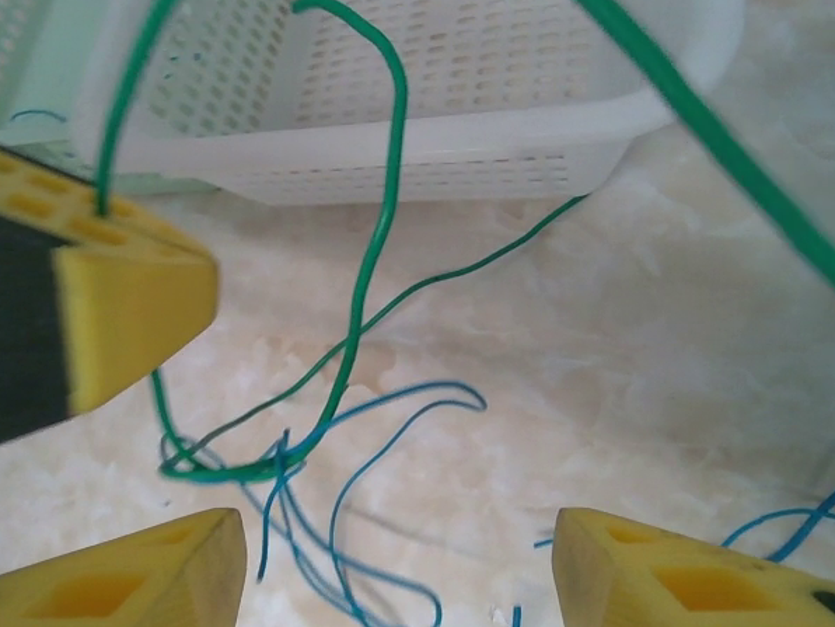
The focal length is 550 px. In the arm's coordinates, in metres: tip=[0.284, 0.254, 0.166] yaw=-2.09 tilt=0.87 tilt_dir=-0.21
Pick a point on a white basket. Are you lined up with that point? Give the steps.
White basket: pixel (264, 103)
Going straight down, the gripper lands at: (524, 535)
Error right in the image ≈ -0.129 m
Error up in the image ≈ 0.244 m
Image right, in the arm's axes = (cos(yaw), sin(yaw)) = (cos(-2.09), sin(-2.09)) = (-0.496, -0.868)
Image up, in the arm's axes = (-sin(yaw), cos(yaw)) = (0.868, -0.496)
Move = error right · image right + error up · image up = -0.129 · (-0.496, -0.868) + 0.244 · (0.868, -0.496) = (0.276, -0.009) m
Target = tip + move = (0.284, 0.254) + (0.276, -0.009) = (0.560, 0.245) m
Distance to move = √(0.276² + (-0.009)²) = 0.276 m
Lined up (within 0.02 m)? 0.276 ≥ 0.02, so no
